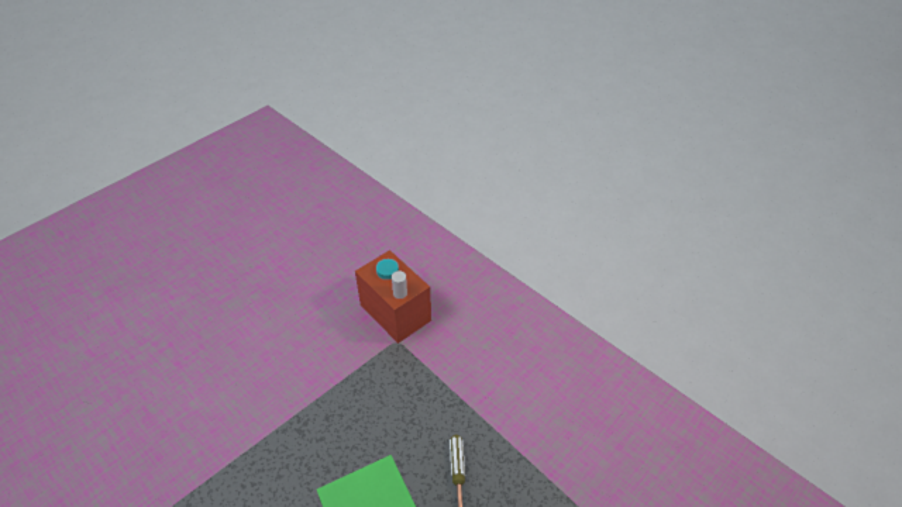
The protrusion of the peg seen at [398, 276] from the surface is 0.031 metres.
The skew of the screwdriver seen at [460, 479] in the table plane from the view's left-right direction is 87 deg.
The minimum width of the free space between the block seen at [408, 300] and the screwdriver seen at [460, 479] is 0.150 metres.
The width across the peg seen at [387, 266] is 0.028 metres.
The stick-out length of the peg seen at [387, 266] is 0.008 metres.
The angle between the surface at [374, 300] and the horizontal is 89 deg.
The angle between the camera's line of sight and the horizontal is 47 deg.
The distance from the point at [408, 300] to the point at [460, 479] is 0.218 metres.
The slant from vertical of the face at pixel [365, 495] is 90 deg.
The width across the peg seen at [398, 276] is 0.017 metres.
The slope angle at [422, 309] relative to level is 90 deg.
